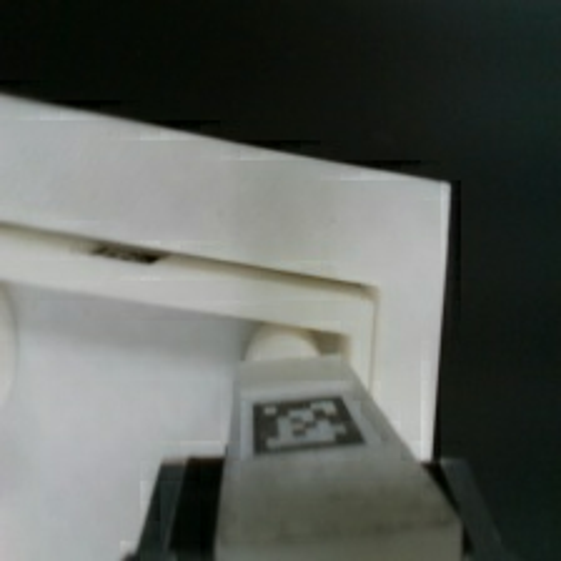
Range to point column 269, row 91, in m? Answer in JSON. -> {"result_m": 0.144}
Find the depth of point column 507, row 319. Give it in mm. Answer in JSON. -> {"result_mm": 153}
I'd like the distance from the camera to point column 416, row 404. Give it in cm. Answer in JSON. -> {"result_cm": 12.4}
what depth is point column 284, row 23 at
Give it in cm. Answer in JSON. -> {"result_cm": 14.3}
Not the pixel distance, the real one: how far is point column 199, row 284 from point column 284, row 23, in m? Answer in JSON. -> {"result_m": 0.063}
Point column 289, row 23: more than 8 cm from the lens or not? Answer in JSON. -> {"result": true}
